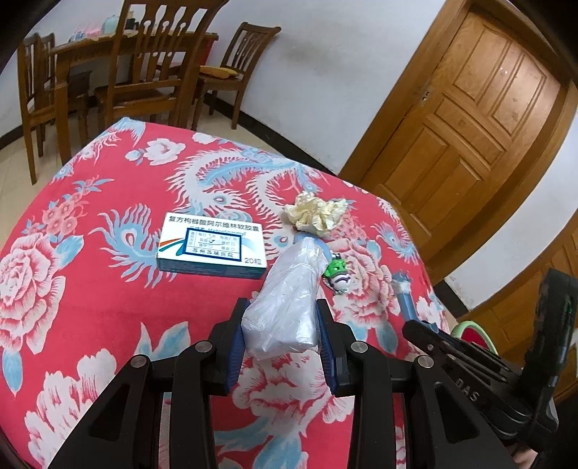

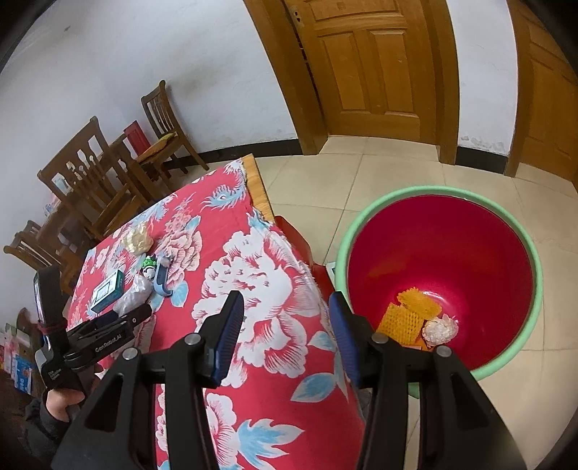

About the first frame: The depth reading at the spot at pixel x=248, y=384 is 13.4 centimetres.
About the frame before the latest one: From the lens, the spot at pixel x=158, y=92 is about 69.5 centimetres away.
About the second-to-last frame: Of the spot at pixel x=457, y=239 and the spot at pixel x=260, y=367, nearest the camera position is the spot at pixel x=260, y=367.
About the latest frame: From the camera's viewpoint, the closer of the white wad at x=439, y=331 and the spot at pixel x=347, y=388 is the spot at pixel x=347, y=388.
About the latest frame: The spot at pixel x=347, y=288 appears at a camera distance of 21.8 centimetres.
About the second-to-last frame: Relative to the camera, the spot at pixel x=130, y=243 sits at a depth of 16.2 centimetres.
